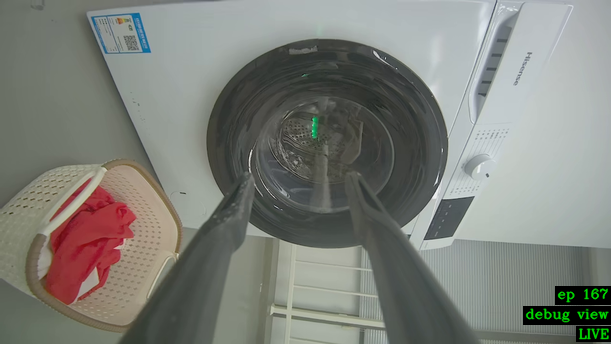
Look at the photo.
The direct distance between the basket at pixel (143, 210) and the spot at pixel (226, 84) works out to 36.3 centimetres.
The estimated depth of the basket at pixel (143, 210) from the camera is 55.1 centimetres.
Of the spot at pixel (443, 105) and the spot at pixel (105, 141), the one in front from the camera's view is the spot at pixel (443, 105).
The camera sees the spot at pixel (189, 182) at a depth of 66.2 centimetres.
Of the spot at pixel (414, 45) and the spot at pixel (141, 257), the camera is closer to the spot at pixel (414, 45).
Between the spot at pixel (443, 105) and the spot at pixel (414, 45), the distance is 12.8 centimetres.
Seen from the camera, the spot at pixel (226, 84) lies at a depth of 47.2 centimetres.
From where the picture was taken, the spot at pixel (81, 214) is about 40.2 centimetres away.
